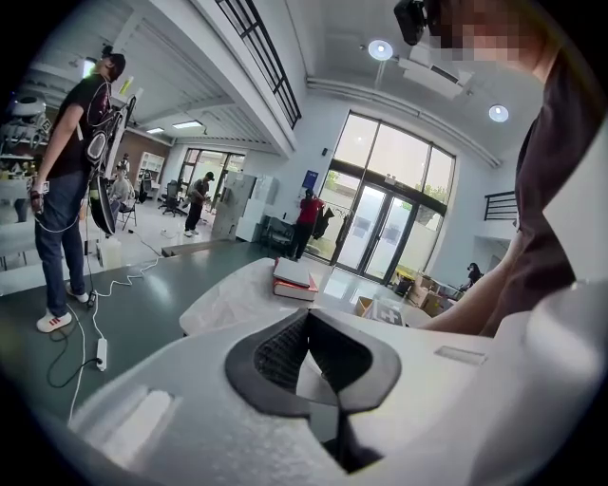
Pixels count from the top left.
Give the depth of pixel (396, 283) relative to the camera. It's 325.6 cm away.
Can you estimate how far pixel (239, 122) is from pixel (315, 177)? ~222.6 cm
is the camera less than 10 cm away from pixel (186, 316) No
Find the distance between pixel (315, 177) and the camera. I'd estimate 338.1 cm.
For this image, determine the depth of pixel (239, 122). Depth: 257.2 cm.
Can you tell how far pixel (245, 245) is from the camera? It's about 310.1 cm away.
